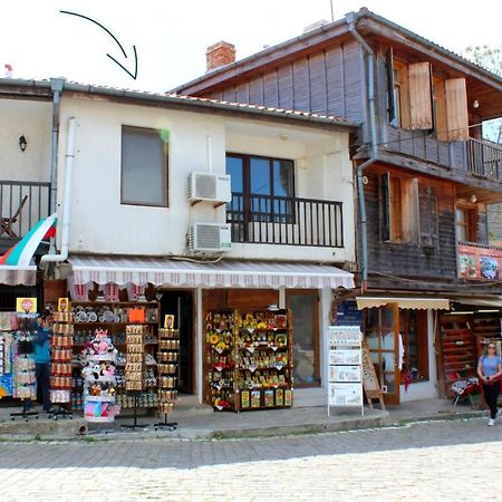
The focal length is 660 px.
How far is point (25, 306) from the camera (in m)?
10.680
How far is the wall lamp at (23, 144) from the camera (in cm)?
1242.2
